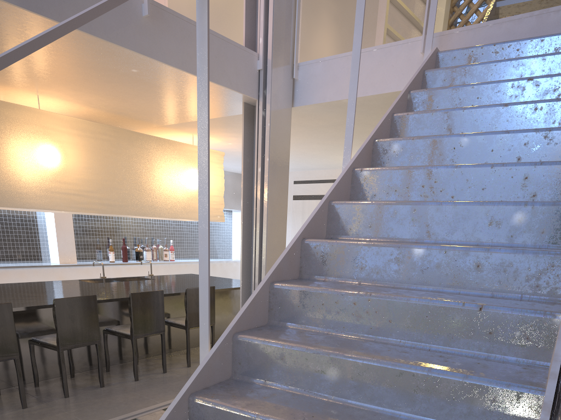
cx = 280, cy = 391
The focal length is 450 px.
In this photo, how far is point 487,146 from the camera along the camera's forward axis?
42.6 inches

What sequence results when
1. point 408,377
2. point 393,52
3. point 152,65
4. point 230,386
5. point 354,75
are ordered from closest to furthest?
point 408,377
point 230,386
point 354,75
point 152,65
point 393,52

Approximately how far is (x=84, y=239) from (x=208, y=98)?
316 cm

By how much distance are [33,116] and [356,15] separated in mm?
1579

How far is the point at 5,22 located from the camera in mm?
1286

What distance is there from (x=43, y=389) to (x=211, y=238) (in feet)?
9.52

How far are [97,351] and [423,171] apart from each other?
1503 mm

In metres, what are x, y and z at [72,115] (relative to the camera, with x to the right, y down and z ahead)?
(-1.08, -1.43, 2.33)

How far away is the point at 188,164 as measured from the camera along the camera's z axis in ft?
8.76

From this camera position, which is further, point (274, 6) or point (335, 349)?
point (274, 6)

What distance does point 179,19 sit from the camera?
1553 millimetres

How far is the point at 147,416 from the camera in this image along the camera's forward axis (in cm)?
174

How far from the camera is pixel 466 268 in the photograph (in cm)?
84

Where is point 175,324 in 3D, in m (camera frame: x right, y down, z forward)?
(-0.56, -0.36, 2.39)

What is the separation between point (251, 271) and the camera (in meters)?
2.25

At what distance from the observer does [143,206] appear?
2.50m

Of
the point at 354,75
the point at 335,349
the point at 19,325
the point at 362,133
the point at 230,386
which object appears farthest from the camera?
the point at 362,133

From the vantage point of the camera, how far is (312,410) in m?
0.73

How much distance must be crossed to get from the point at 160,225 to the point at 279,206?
87.4 inches

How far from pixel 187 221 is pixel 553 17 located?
3.28 m

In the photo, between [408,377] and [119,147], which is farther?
[119,147]

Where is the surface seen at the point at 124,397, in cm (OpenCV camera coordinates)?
(-67, 3, 193)

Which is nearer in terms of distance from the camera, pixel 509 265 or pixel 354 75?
pixel 509 265
